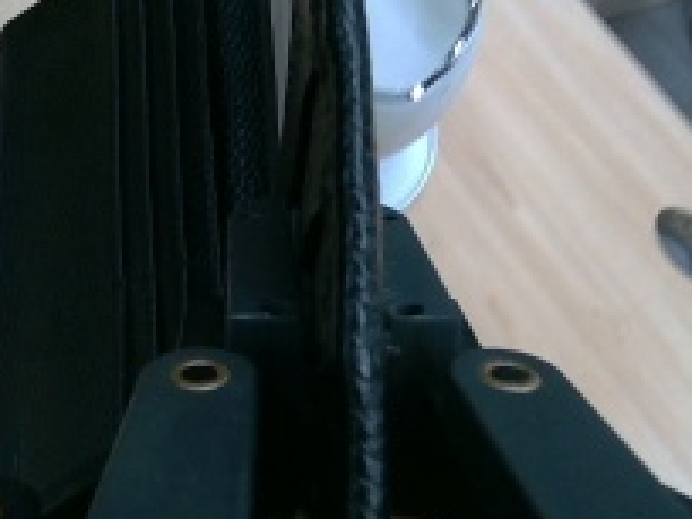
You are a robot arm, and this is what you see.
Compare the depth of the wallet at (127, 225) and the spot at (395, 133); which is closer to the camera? The wallet at (127, 225).
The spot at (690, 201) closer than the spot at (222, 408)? No.
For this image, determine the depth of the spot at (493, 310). About 0.353m.
